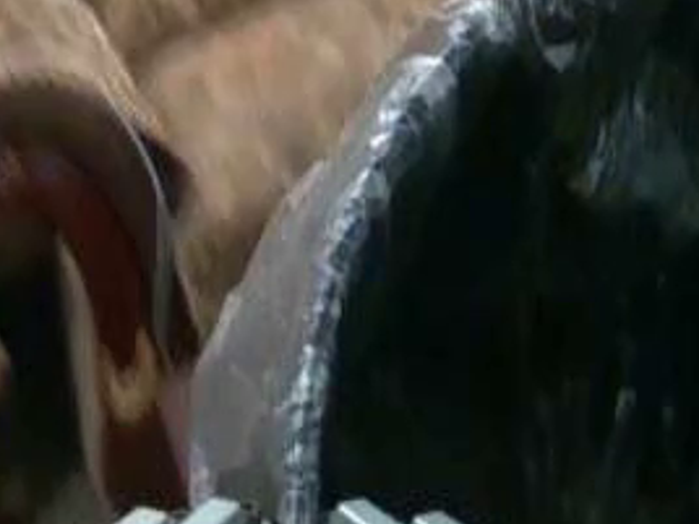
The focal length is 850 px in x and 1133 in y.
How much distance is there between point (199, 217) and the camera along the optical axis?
125.2 centimetres

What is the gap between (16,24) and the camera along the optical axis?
1.260m

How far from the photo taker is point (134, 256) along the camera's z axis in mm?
1250

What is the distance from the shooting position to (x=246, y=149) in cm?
130.8

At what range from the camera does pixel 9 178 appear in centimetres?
114.5

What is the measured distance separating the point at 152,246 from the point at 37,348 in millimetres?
226

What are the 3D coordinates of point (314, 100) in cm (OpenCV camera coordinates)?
(-6.1, -19.6, 136.5)

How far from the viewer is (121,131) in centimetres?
120.8

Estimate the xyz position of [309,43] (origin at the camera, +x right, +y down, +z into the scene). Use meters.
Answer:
(-0.079, -0.303, 1.556)

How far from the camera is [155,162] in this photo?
1.263 metres

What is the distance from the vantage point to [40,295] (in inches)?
49.50

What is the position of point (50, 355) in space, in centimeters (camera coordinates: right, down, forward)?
(-47.4, 11.2, 130.0)

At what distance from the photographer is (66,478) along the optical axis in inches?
54.44
